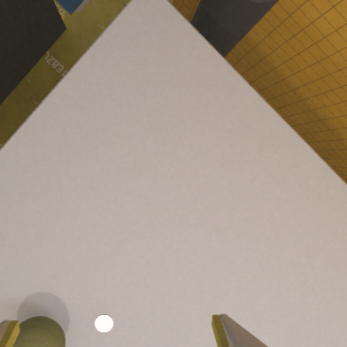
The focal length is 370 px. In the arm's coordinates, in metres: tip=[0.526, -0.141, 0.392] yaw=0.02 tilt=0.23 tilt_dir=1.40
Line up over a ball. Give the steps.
Ball: pixel (38, 345)
Going straight down, the gripper lands at: (124, 199)
Gap right in the picture ≈ -0.104 m
Gap up in the picture ≈ -0.159 m
Picture right, in the arm's axes = (cos(yaw), sin(yaw)) = (cos(0.02), sin(0.02)) = (1.000, 0.020)
Picture up, in the arm's axes = (-sin(yaw), cos(yaw)) = (-0.020, 1.000)
Move = gap right · picture right + gap up · picture up = -0.104 · (1.000, 0.020) + (-0.159) · (-0.020, 1.000) = (-0.101, -0.161) m
New position = tip + move = (0.526, -0.141) + (-0.101, -0.161) = (0.425, -0.302) m
Length of the move = √((-0.101)² + (-0.161)²) = 0.190 m
Lined up before the move (within 0.02 m)? 0.190 ≥ 0.02, so no
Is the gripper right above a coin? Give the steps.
Coin: pixel (104, 323)
Going straight down, the gripper lands at: (124, 199)
Gap right in the picture ≈ -0.033 m
Gap up in the picture ≈ -0.163 m
Picture right, in the arm's axes = (cos(yaw), sin(yaw)) = (cos(0.02), sin(0.02)) = (1.000, 0.020)
Picture up, in the arm's axes = (-sin(yaw), cos(yaw)) = (-0.020, 1.000)
Move = gap right · picture right + gap up · picture up = -0.033 · (1.000, 0.020) + (-0.163) · (-0.020, 1.000) = (-0.030, -0.164) m
New position = tip + move = (0.526, -0.141) + (-0.030, -0.164) = (0.496, -0.305) m
Length of the move = √((-0.030)² + (-0.164)²) = 0.167 m
Lined up (within 0.02 m)? 0.167 ≥ 0.02, so no
